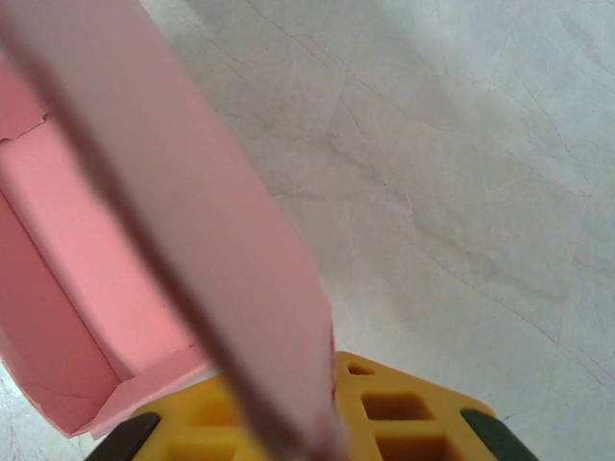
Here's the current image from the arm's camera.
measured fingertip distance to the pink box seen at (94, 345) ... 4.9 inches
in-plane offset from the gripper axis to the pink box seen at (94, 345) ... 3.8 inches to the left / 1.9 inches down
